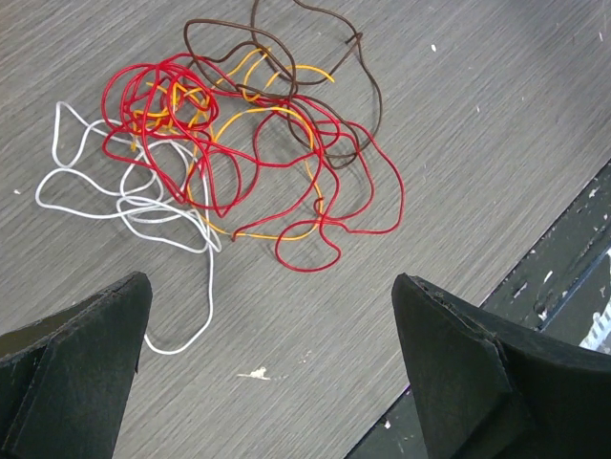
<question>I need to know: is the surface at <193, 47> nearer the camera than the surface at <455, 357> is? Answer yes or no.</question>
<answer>no</answer>
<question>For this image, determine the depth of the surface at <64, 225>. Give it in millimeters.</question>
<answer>approx. 237 millimeters</answer>
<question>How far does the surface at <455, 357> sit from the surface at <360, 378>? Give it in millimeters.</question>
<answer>approx. 229 millimeters</answer>
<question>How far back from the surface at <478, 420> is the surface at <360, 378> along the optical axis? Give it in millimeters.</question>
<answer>approx. 225 millimeters</answer>
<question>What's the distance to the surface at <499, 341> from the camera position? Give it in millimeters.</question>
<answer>approx. 86 millimeters</answer>
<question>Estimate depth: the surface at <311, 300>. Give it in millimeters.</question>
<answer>approx. 297 millimeters</answer>
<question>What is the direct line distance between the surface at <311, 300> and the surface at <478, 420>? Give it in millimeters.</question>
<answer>approx. 210 millimeters</answer>
